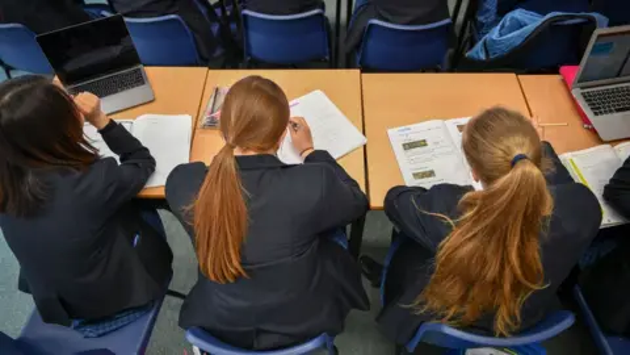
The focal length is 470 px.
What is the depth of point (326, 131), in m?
1.729
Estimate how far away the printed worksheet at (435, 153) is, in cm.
162.8
